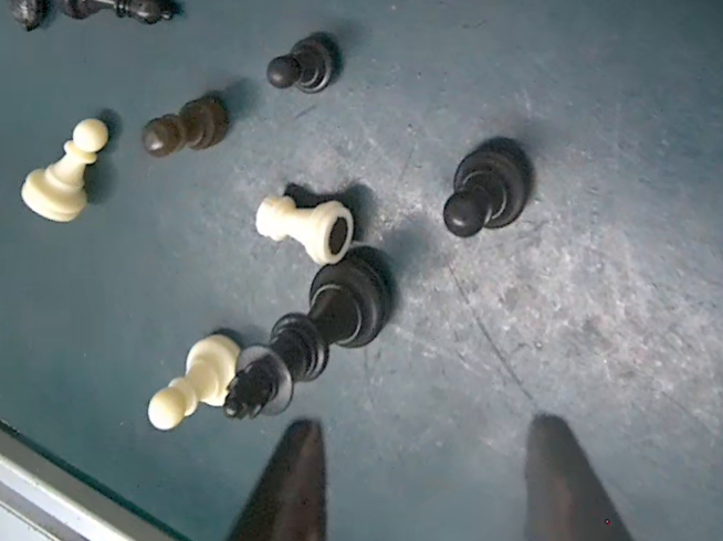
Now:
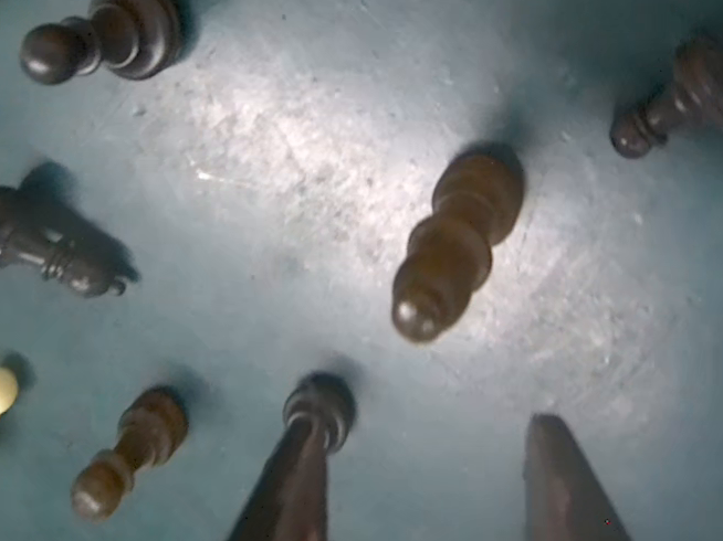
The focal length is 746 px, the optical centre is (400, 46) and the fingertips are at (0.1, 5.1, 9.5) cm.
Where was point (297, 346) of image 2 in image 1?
[296, 18]
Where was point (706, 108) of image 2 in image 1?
out of view
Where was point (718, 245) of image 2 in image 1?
out of view
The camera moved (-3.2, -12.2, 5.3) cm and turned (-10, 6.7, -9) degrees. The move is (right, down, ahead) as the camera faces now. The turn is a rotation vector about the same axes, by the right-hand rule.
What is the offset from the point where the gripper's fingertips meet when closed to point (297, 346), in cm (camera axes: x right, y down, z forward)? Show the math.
Same point in image 1: (296, 18)
Lens distortion: small
Without the rotation = (296, 18) rotated by (10, -6.7, 9) degrees = (218, -140)
Shift in y = -140 − 346 = -486 px
Pixels from centre = -140 − 46 = -186 px
Depth = (focal length × move down − pixels from centre × move ahead) ÷ shift = (746 × (-12.2) − (-186) × 5.3) ÷ (-486) = (-9101.2 − (-985.8)) ÷ (-486) = -8115.4 ÷ (-486) = 16.7 cm
Right of the camera ≈ -2.3 cm
Down from the camera ≈ 6.3 cm
Offset = (right, down, depth) − fingertips = (-2.3, 6.3, 16.7) − (0.1, 5.1, 9.5) = (-2.4, 1.2, 7.2) cm
If I closed now, would that point be between the fingertips? no
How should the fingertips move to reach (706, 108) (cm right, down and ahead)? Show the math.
Same point in image 1: out of view, so can't triangulate
Estimated depth ≈ 12.8 cm
Right of the camera = (x − centre x) × depth ÷ focal length = (706 − 400) × 12.8 ÷ 746 = 5.3 cm
Down from the camera = (y − centre y) × depth ÷ focal length = (108 − 46) × 12.8 ÷ 746 = 1.1 cm
Offset = (right, down, depth) − fingertips = (5.3, 1.1, 12.8) − (0.1, 5.1, 9.5) = (5.2, -4.0, 3.3) cm
If I closed now, would that point be between the fingertips? no
